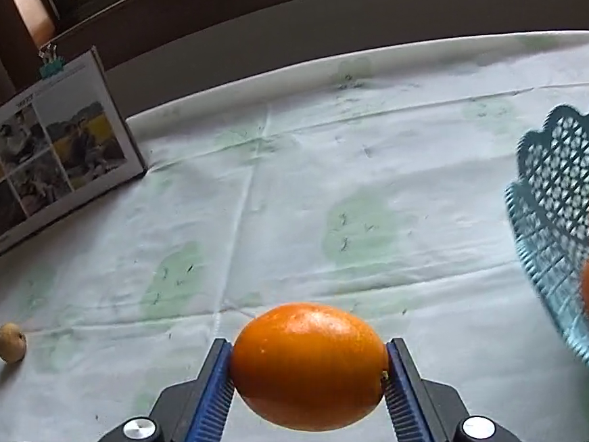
> Going by the image alone, is the orange seen at (308, 365) on the right or the left of the light blue lattice basket seen at (559, 161)?
A) right
B) left
B) left
> To get the orange seen at (308, 365) over to the light blue lattice basket seen at (559, 161), would it have to move closer to the camera or farther from the camera?
A) farther
B) closer
A) farther
> I'm curious, is the orange seen at (308, 365) narrower than 1.8 cm?
A) No
B) Yes
A) No
> Vertically in the frame, which direction is the light blue lattice basket seen at (559, 161) from the orange seen at (308, 365): down or up?
A) down
B) up
B) up
